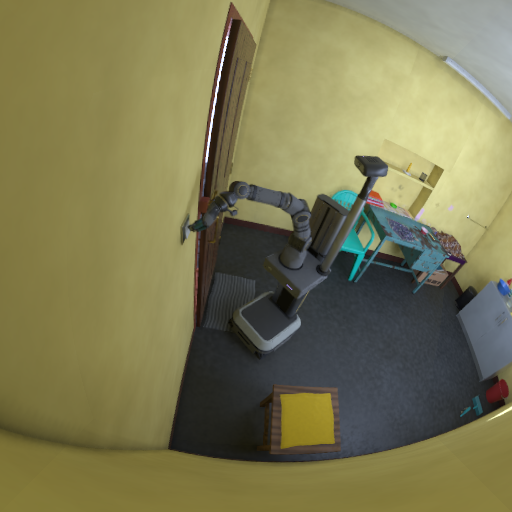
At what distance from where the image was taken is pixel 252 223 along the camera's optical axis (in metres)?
2.94

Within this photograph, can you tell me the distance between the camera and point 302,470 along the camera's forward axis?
1.841ft

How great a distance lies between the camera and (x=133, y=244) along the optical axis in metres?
0.43

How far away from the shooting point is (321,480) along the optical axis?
12.42 inches

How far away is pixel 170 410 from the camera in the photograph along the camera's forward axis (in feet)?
3.66

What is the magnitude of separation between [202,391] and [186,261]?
107.4cm

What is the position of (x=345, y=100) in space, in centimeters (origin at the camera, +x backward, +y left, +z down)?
(-185.3, -85.3, -148.2)

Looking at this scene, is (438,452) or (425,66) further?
(425,66)

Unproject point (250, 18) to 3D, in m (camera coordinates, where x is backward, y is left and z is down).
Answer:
(-0.834, 0.029, -1.262)

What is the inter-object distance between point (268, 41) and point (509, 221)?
12.956 ft

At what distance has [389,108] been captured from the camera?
1.82 meters

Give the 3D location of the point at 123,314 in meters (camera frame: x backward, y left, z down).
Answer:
(-0.423, 0.266, 0.117)

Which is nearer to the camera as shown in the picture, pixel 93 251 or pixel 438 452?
pixel 93 251

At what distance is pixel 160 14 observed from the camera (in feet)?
0.70

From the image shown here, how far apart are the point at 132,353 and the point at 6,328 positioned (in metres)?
0.41

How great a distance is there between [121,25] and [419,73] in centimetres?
268.7

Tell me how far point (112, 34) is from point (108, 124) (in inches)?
4.74

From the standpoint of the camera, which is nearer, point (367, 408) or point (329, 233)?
point (329, 233)

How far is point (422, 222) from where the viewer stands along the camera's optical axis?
8.831ft

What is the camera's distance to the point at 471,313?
2.34 meters

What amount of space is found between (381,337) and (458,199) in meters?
2.15

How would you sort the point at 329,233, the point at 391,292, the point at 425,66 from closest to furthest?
the point at 329,233 → the point at 425,66 → the point at 391,292

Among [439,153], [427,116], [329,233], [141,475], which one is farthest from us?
[439,153]
